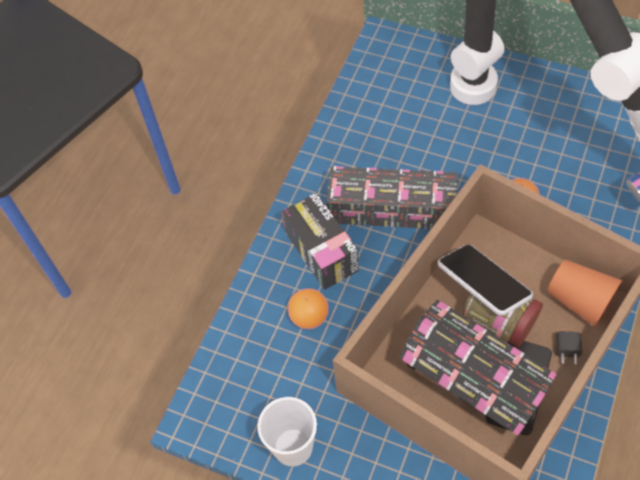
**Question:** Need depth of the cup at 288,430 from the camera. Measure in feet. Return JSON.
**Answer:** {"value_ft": 4}

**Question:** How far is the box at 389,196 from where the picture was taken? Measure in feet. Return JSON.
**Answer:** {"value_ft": 5}

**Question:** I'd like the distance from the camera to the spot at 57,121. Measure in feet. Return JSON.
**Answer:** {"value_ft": 6}

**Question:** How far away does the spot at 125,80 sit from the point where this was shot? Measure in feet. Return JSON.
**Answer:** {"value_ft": 6}

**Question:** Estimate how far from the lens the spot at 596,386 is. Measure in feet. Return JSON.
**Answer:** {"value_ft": 4}

